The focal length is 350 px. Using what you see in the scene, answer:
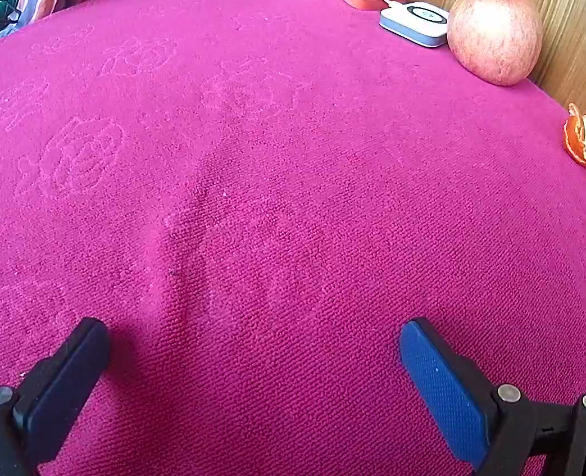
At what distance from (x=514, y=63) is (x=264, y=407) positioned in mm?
274

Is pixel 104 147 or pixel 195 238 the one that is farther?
pixel 104 147

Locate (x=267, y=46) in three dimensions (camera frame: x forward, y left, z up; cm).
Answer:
(22.2, 1.6, 13.8)

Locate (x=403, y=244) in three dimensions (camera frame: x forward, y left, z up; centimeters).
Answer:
(14.1, -4.6, -0.3)

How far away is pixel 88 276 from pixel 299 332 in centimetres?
8.3

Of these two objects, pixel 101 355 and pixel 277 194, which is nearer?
pixel 101 355

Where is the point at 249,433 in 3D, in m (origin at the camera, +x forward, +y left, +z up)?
(0.097, 0.012, -0.062)

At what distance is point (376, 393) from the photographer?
0.108 meters

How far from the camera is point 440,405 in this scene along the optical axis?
3.29 inches

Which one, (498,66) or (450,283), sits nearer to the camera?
(450,283)

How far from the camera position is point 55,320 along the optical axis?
0.106 meters

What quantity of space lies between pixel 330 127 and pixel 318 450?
0.149 m

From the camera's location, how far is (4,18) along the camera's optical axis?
13.91 inches

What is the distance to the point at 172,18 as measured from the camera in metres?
0.247

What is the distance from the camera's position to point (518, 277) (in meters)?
0.136

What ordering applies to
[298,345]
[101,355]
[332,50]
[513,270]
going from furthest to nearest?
[332,50] → [513,270] → [298,345] → [101,355]

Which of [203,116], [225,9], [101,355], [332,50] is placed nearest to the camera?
[101,355]

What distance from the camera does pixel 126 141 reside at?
0.159m

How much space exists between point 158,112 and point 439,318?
173mm

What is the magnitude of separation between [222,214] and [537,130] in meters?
0.232

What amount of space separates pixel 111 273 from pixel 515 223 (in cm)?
18.9

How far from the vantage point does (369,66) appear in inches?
8.60

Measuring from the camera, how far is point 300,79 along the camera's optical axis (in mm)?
200
